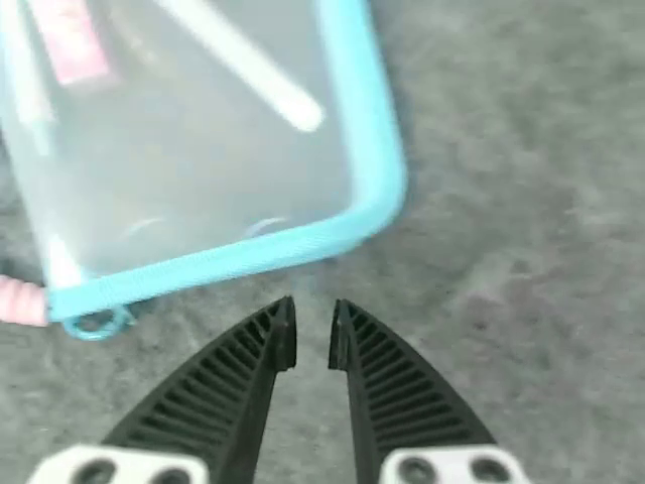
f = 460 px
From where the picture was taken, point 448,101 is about 177 mm away.
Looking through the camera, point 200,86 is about 170 mm away.
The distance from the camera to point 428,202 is 181 mm.
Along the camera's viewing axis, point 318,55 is 172 mm out.
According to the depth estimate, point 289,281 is 179 mm from the camera.
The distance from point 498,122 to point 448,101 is 21 mm.
